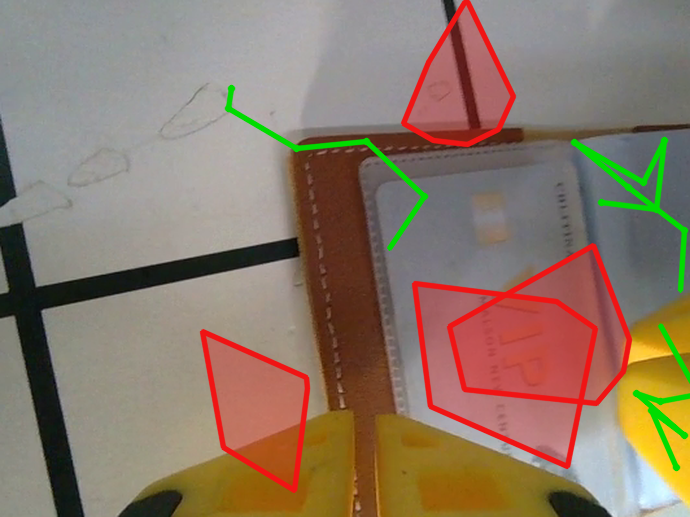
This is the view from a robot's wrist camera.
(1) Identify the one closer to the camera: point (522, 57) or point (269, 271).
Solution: Point (269, 271)
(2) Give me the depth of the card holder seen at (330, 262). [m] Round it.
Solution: 0.10 metres
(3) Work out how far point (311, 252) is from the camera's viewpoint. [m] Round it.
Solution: 0.10 metres
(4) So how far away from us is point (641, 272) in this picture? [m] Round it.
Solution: 0.13 metres
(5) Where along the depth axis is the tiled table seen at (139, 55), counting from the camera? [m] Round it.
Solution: 0.10 metres
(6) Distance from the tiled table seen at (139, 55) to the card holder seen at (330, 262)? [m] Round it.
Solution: 0.05 metres
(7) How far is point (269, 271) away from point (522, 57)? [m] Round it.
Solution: 0.09 metres
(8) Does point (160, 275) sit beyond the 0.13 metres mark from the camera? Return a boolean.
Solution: False
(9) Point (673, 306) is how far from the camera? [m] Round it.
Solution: 0.11 metres
